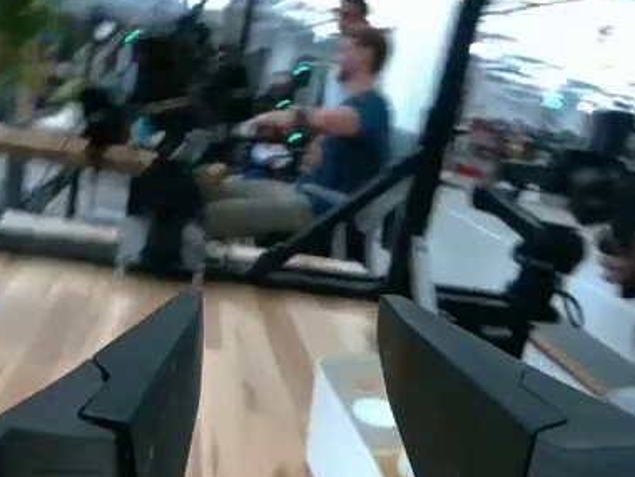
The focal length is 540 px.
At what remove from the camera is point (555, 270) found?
2.965 ft

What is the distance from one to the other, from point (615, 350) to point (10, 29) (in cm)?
370.9

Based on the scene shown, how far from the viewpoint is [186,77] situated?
1.894 ft

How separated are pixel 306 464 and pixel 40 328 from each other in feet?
1.01

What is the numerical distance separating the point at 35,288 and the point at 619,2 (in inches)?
180.82

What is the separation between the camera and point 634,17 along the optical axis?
160.80 inches

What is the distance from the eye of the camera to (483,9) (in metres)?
0.73

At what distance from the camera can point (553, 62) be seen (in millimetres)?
4390

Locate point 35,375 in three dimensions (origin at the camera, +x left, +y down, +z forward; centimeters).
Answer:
(25.3, 12.4, 46.1)

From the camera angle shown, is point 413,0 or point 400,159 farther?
point 413,0

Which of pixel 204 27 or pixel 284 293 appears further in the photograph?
pixel 284 293

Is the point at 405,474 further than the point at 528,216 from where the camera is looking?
No

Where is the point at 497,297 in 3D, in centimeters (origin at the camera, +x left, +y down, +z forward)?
(-28.8, 9.5, 92.5)

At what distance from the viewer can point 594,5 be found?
4.15 meters

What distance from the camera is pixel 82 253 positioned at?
73.8 centimetres

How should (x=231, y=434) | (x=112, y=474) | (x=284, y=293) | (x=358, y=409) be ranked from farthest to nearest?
(x=284, y=293), (x=231, y=434), (x=358, y=409), (x=112, y=474)

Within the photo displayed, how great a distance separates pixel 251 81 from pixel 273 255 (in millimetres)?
292

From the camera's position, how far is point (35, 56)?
18.76 inches

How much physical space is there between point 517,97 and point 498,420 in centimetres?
482.1

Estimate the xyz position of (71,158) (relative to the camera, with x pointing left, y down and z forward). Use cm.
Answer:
(78.8, -25.7, 164.3)

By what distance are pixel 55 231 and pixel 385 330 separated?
0.80 metres

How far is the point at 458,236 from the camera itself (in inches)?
158.99

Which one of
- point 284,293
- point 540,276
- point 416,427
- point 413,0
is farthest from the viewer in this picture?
point 413,0
